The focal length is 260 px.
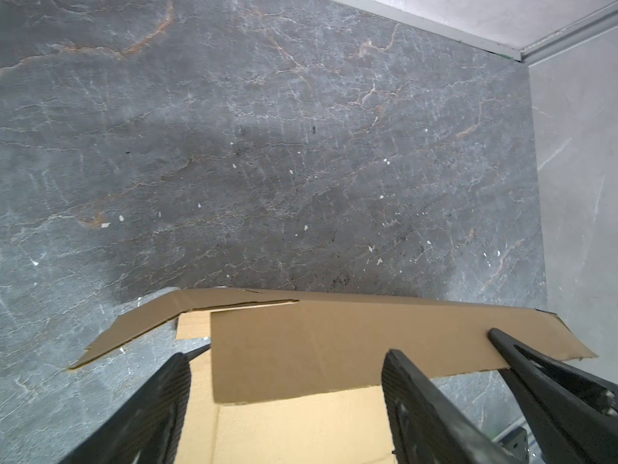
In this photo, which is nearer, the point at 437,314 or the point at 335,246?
the point at 437,314

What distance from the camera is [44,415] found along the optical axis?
0.693ft

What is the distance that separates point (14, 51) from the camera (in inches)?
7.66

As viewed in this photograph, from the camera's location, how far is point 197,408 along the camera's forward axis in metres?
0.265

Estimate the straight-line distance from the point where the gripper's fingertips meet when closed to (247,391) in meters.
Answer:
0.025

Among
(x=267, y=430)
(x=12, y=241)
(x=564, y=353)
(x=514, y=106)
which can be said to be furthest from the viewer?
(x=514, y=106)

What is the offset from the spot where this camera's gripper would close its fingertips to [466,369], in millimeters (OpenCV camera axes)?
(105, 32, 78)

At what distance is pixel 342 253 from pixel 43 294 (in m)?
0.317

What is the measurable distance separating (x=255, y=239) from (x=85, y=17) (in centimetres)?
25.9

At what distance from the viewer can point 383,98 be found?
402mm

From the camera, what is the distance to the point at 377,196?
39.7 cm

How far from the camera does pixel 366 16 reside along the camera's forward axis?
0.385 metres

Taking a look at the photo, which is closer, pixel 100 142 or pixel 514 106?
pixel 100 142

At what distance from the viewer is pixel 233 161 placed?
28.9 centimetres

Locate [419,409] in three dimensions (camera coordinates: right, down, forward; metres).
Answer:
(0.029, 0.043, 0.073)

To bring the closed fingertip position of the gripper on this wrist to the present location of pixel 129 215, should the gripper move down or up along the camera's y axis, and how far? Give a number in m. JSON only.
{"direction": "up", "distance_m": 0.062}

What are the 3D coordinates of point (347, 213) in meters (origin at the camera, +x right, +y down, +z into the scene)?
(0.052, -0.026, 0.370)

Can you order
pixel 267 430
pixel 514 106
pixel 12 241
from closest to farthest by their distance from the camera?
pixel 12 241, pixel 267 430, pixel 514 106

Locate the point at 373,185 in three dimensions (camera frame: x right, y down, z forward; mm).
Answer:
(93, -65, 393)

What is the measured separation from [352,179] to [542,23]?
21.80 inches

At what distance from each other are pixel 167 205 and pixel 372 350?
0.227 meters

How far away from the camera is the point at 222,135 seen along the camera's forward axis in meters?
0.282

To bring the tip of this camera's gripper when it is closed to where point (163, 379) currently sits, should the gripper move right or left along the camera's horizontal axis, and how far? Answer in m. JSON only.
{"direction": "left", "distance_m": 0.037}

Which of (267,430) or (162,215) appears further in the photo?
(267,430)

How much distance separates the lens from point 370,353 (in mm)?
146

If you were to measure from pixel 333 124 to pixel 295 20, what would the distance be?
0.432ft

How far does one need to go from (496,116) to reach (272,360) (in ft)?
2.136
